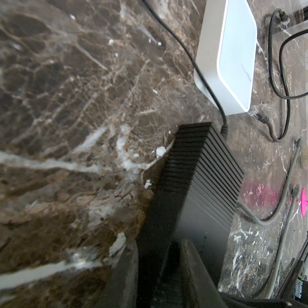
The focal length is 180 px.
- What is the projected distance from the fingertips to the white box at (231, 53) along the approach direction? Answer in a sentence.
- Projected onto the approach axis, the distance from the fingertips to the white box at (231, 53) comes to 10.6 centimeters.
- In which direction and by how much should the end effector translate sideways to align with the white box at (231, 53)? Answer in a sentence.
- The lateral move that lines the hand up with the white box at (231, 53) is 6.4 centimeters right.
